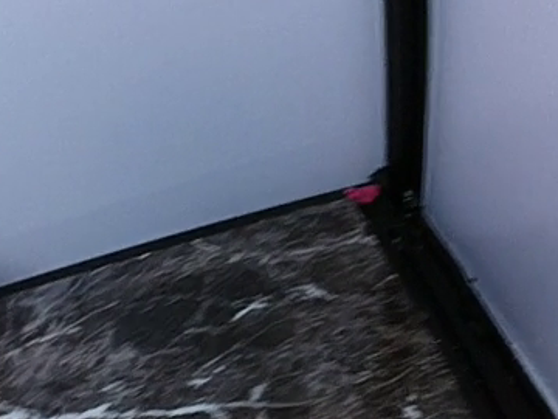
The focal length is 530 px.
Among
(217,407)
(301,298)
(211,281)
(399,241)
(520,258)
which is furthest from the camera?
(399,241)

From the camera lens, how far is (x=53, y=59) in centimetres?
36.3

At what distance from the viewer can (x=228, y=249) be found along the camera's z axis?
439mm

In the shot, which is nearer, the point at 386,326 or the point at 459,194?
the point at 386,326

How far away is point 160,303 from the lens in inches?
15.87

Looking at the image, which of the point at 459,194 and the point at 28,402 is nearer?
the point at 28,402

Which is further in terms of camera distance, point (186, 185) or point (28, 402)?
point (186, 185)

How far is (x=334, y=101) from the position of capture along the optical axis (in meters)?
0.453

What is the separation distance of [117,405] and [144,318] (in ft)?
0.254

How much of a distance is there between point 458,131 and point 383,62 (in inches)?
3.64

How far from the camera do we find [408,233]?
1.490 feet

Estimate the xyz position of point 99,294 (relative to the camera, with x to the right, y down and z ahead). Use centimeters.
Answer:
(-14.9, 6.8, 42.0)

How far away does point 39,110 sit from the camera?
0.382 m

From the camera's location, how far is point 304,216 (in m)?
0.459

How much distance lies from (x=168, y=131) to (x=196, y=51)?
7.0 centimetres

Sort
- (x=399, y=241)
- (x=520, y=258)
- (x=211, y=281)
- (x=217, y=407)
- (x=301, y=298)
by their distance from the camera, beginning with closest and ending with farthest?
1. (x=217, y=407)
2. (x=520, y=258)
3. (x=301, y=298)
4. (x=211, y=281)
5. (x=399, y=241)

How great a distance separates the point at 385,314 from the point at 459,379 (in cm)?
7.3

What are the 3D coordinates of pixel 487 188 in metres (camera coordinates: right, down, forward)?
(0.154, -0.018, 0.374)

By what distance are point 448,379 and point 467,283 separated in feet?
0.402

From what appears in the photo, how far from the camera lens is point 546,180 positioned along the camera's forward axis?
29.8 centimetres

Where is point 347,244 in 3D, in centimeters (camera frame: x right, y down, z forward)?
(5.5, 2.8, 42.4)

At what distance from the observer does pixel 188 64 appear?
0.397 m

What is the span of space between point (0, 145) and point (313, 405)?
0.311 m
